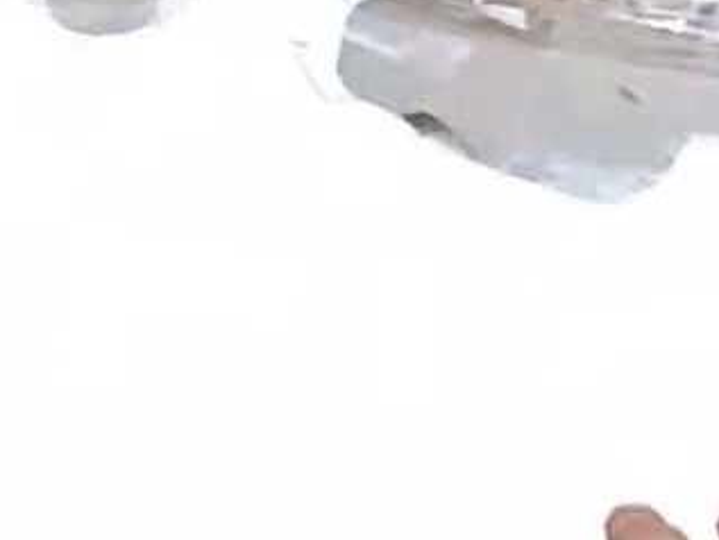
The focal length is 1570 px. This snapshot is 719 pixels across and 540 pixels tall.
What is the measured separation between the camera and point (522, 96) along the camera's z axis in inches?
25.98

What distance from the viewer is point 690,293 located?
609 mm

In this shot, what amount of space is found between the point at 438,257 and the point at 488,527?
109mm

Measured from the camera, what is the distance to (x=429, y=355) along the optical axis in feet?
1.965

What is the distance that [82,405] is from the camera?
22.65 inches

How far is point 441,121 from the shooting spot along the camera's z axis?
0.653 metres

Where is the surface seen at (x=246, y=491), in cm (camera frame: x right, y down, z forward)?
(-4.2, 8.0, 57.1)

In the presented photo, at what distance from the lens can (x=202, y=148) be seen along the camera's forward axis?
633 mm

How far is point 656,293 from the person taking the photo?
1.999ft

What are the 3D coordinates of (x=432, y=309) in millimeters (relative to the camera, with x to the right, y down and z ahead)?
(27, 15, 608)

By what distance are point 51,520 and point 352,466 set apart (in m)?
0.112

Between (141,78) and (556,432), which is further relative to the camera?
(141,78)

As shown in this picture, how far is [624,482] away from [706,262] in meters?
0.096

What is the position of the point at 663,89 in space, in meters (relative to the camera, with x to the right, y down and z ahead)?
(0.124, -0.074, 0.660)

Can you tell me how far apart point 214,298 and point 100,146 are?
0.264 feet

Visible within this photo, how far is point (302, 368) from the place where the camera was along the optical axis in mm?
593

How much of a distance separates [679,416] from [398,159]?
150mm

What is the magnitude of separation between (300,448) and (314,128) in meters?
0.141

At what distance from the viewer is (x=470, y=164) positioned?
64.3cm
